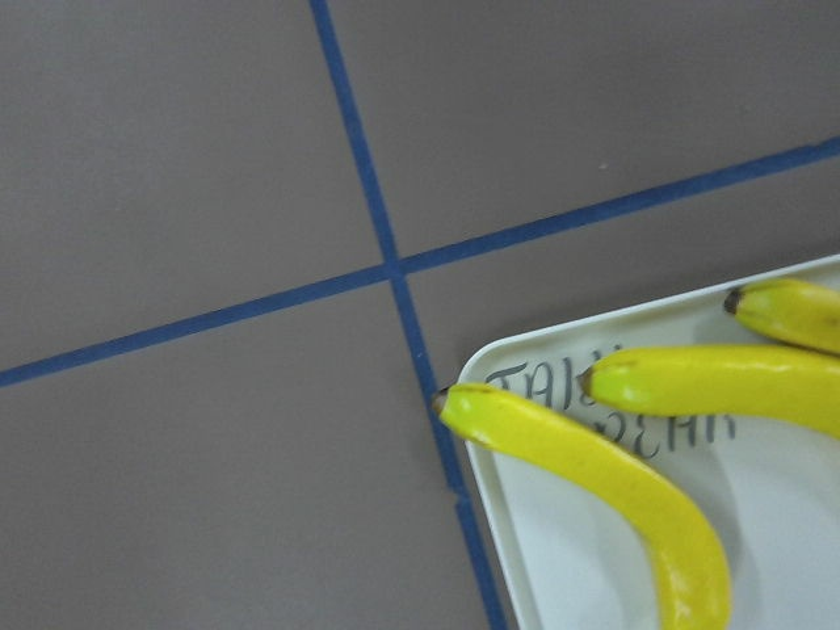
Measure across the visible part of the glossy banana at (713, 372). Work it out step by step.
Real size ≈ 3.4 cm
Edge pixels: (708, 412), (717, 346)
Size in the image = sqrt((717 - 708)^2 + (412 - 346)^2) = 67 px
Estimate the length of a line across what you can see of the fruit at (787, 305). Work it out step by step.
Real size ≈ 3.0 cm
Edge pixels: (779, 338), (794, 279)
Size in the image = sqrt((794 - 779)^2 + (338 - 279)^2) = 61 px
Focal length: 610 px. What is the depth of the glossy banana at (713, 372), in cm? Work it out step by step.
Distance from the camera = focal length * real size / size in the image = 610 * 3.4 / 67 = 31.0 cm
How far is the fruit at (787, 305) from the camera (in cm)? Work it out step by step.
Distance from the camera = focal length * real size / size in the image = 610 * 3.0 / 61 = 30.0 cm
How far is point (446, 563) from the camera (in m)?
0.354
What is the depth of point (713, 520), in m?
0.334
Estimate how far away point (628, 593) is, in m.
0.340
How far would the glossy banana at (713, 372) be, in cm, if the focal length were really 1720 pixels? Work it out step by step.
Distance from the camera = focal length * real size / size in the image = 1720 * 3.4 / 67 = 87.3 cm
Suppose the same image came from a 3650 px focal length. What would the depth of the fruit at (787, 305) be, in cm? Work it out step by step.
Distance from the camera = focal length * real size / size in the image = 3650 * 3.0 / 61 = 179.5 cm
